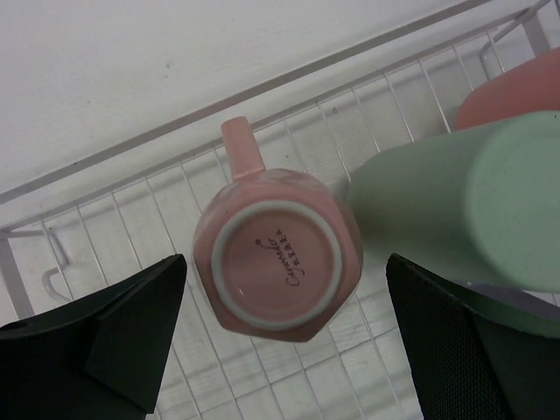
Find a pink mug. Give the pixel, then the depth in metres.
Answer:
(278,263), 0.126 metres

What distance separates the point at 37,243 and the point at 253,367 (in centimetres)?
20.3

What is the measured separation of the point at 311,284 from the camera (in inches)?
4.95

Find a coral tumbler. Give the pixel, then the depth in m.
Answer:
[516,87], 0.191 m

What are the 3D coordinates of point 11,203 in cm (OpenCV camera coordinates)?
(-22.4, -1.0, 27.7)

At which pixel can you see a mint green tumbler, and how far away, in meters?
[455,211], 0.117 meters

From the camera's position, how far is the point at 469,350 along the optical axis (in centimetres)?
8.1

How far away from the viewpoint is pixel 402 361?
28.5cm

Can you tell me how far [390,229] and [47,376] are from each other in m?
0.145

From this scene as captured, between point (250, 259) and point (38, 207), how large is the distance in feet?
0.801

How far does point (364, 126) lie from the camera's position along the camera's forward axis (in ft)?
0.938

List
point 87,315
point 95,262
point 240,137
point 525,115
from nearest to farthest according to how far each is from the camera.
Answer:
point 87,315, point 525,115, point 240,137, point 95,262

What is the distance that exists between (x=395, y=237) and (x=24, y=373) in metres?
0.148

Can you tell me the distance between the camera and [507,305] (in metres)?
0.086

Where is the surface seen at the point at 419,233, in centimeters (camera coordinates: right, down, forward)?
(5.5, 0.7, 14.4)

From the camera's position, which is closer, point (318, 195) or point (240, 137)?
point (318, 195)

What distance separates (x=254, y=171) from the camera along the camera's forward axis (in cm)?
14.8

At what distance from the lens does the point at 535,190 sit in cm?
11.1

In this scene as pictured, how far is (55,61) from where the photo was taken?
279mm

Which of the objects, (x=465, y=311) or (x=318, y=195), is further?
(x=318, y=195)
